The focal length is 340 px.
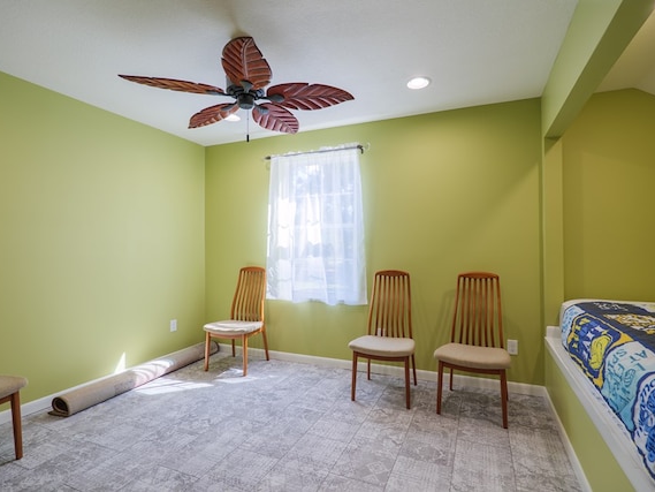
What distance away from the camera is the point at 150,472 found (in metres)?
1.88

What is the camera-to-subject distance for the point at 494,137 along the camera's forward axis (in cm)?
298

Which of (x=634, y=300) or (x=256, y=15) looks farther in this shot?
(x=634, y=300)

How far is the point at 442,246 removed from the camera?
10.3 ft

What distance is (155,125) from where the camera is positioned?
3.48m

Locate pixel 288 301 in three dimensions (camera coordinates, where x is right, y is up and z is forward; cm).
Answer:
(-43, -61, 377)

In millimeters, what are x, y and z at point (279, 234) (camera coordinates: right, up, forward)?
(-526, 126, 3730)

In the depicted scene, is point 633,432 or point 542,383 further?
point 542,383

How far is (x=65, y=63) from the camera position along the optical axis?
2284mm

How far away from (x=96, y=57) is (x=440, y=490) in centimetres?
324

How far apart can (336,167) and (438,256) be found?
1312 millimetres

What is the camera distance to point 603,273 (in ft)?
8.53

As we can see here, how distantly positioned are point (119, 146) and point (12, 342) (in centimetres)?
182

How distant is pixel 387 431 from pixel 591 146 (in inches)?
102

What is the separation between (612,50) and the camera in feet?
4.73

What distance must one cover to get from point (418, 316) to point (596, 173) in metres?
1.80

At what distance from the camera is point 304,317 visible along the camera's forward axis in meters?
3.68

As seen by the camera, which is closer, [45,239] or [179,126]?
[45,239]

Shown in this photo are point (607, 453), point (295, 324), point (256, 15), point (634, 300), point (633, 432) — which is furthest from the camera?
point (295, 324)

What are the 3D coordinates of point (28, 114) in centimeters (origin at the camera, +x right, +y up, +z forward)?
(-222, 98, 254)

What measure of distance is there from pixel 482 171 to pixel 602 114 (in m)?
0.89

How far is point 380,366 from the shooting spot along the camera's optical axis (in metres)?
3.38

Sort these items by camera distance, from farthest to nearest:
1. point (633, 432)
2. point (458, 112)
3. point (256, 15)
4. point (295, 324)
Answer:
point (295, 324)
point (458, 112)
point (256, 15)
point (633, 432)
